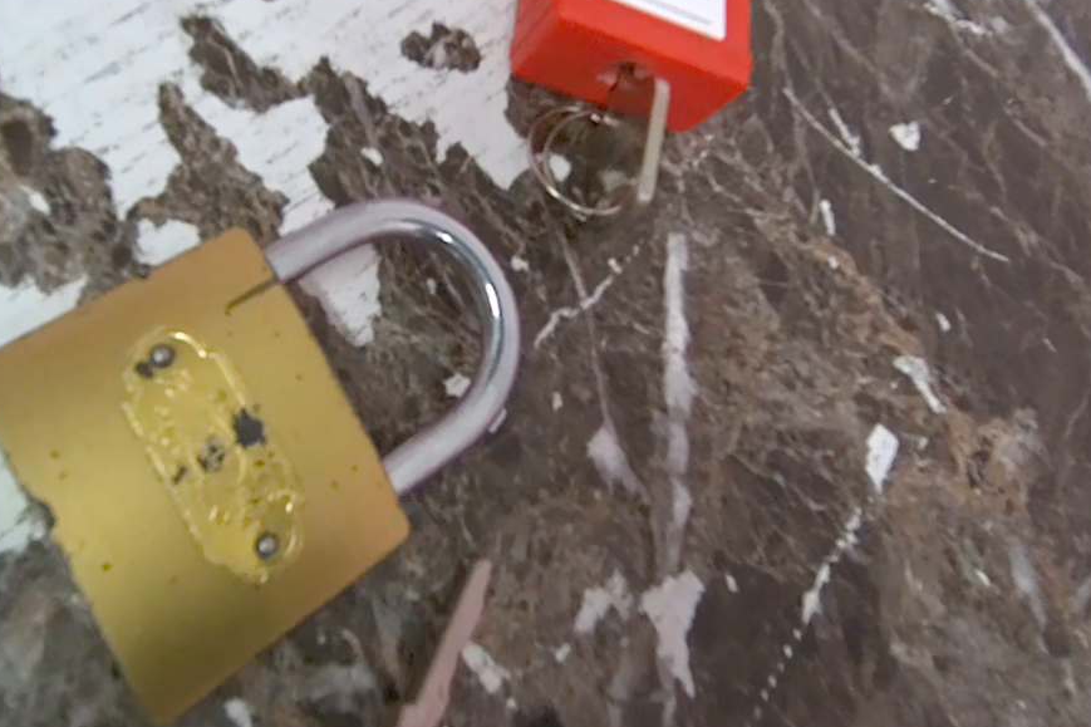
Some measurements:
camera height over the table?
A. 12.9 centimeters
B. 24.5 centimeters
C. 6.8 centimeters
A.
